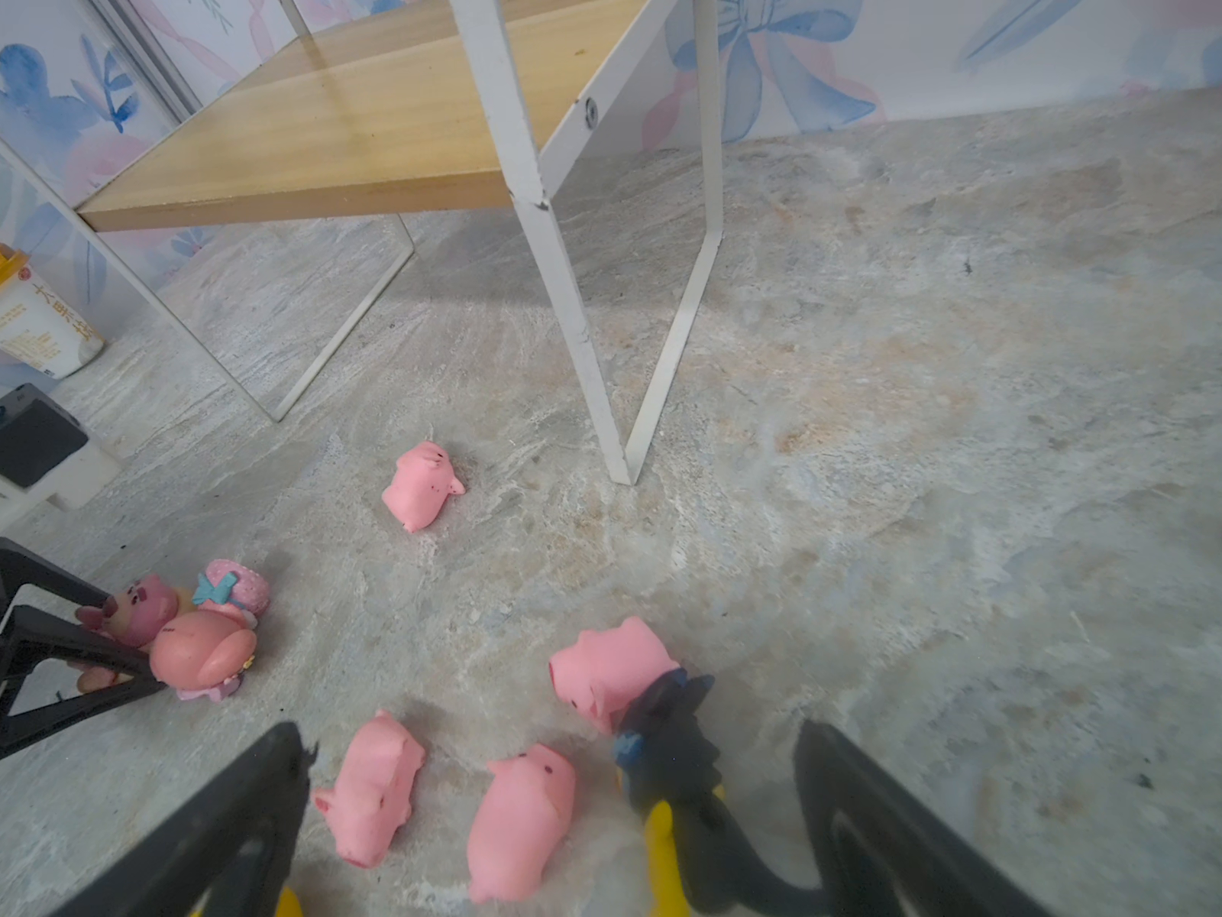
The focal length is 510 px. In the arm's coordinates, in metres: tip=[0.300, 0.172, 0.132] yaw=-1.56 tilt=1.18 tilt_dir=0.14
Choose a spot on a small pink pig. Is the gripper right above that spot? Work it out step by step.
Small pink pig: at (522, 823)
Going straight down, the gripper lands at: (640, 822)
Offset right in the image: about -0.042 m
Offset up in the image: about 0.002 m
Image right, in the arm's axes = (cos(yaw), sin(yaw)) = (cos(-1.56), sin(-1.56)) = (0.011, -1.000)
Image up, in the arm's axes = (-sin(yaw), cos(yaw)) = (1.000, 0.011)
Move = offset right * image right + offset up * image up = -0.042 * (0.011, -1.000) + 0.002 * (1.000, 0.011) = (0.002, 0.042) m
Target = tip + move = (0.300, 0.172) + (0.002, 0.042) = (0.302, 0.214) m
Distance to move = sqrt(0.002^2 + 0.042^2) = 0.042 m
Lined up (within 0.02 m)? 0.042 >= 0.02, so no
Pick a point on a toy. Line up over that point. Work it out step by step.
Toy: at (364, 807)
Going straight down, the gripper lands at: (640, 822)
Offset right in the image: about -0.104 m
Offset up in the image: about 0.008 m
Image right, in the arm's axes = (cos(yaw), sin(yaw)) = (cos(-1.56), sin(-1.56)) = (0.011, -1.000)
Image up, in the arm's axes = (-sin(yaw), cos(yaw)) = (1.000, 0.011)
Move = offset right * image right + offset up * image up = -0.104 * (0.011, -1.000) + 0.008 * (1.000, 0.011) = (0.007, 0.104) m
Target = tip + move = (0.300, 0.172) + (0.007, 0.104) = (0.307, 0.276) m
Distance to move = sqrt(0.007^2 + 0.104^2) = 0.104 m
Lined up before the move (within 0.02 m)? 0.104 >= 0.02, so no
